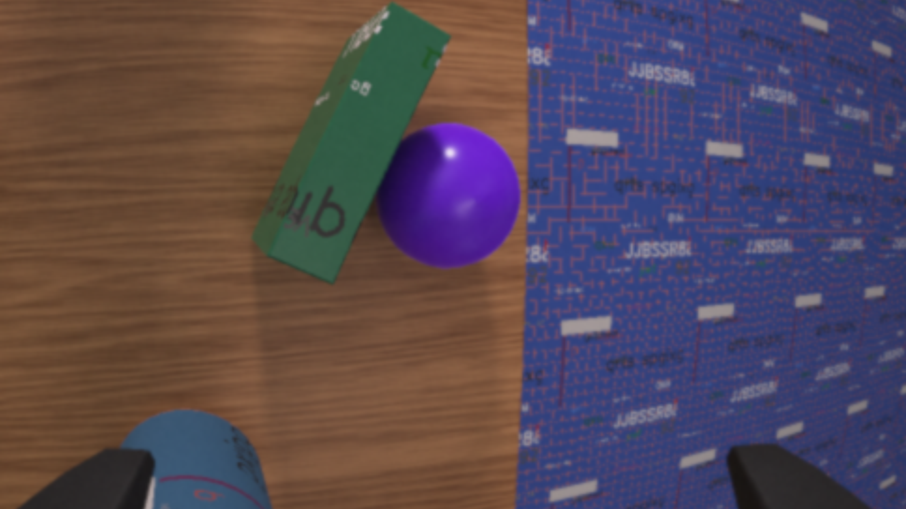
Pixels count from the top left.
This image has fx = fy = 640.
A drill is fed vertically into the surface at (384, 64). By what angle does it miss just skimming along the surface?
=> approx. 90 deg
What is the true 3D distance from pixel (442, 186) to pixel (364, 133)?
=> approx. 0.04 metres
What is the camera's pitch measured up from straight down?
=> approx. 23 deg
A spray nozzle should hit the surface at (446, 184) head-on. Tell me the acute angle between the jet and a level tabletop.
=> approx. 65 deg
